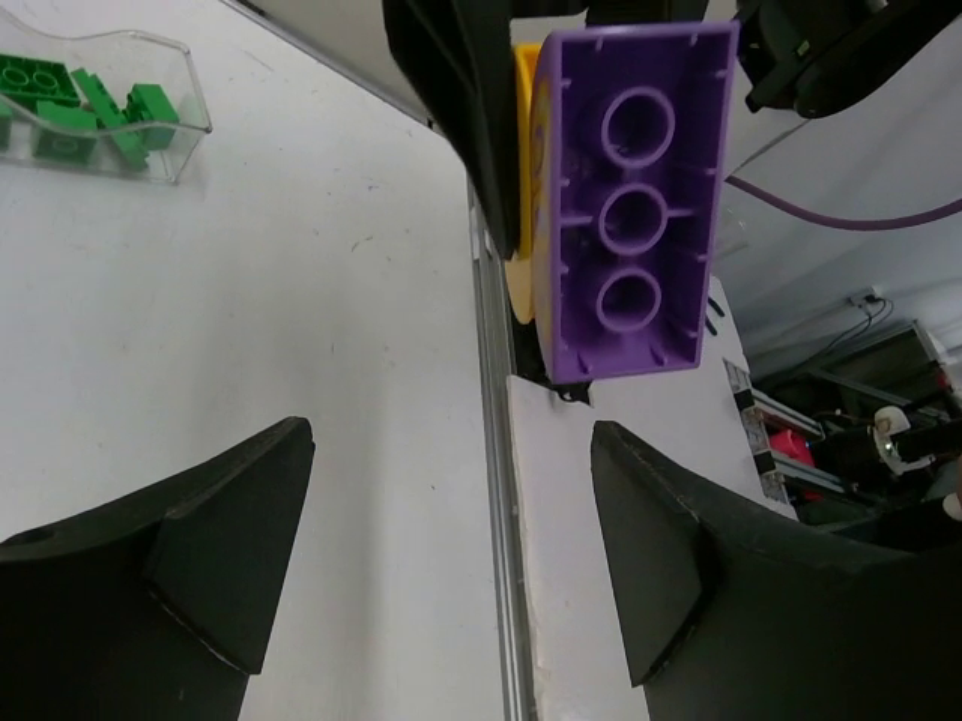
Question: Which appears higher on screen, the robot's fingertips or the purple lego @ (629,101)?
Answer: the purple lego @ (629,101)

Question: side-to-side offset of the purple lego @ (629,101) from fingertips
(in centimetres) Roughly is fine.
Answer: 3 centimetres right

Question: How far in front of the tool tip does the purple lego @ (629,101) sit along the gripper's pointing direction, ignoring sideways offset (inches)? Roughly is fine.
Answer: 1 inch

